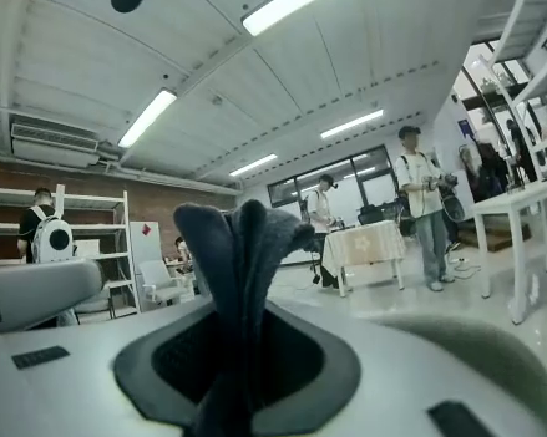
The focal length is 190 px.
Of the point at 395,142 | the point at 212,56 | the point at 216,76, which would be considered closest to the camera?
the point at 212,56

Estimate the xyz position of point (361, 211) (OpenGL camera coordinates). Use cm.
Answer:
(196.6, 14.9, -410.0)

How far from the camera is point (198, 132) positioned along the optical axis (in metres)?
2.924

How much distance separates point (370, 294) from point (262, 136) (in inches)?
128.24

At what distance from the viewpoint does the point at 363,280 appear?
265.7cm

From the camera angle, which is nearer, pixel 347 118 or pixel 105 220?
pixel 105 220

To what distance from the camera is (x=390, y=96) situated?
116.52 inches

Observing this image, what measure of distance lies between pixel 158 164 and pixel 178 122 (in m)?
1.557

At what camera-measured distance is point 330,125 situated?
3.756m

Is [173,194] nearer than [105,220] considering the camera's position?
No

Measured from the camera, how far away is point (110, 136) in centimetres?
214.9

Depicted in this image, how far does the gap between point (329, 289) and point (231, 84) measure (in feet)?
10.310

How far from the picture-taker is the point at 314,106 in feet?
9.818

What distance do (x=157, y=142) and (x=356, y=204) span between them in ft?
15.397

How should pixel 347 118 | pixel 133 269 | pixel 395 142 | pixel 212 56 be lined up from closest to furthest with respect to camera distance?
pixel 212 56, pixel 133 269, pixel 347 118, pixel 395 142

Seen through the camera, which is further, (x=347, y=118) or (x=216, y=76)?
(x=347, y=118)

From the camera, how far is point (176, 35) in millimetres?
1182

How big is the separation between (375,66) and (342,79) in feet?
1.830

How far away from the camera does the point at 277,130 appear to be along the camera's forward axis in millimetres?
3456

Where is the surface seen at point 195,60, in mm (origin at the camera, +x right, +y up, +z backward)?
(-801, 1746, -1550)

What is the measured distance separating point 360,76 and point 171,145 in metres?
3.445

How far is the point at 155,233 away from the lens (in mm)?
2791

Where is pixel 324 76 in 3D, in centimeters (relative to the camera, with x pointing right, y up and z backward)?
(80.4, 200.7, -230.3)
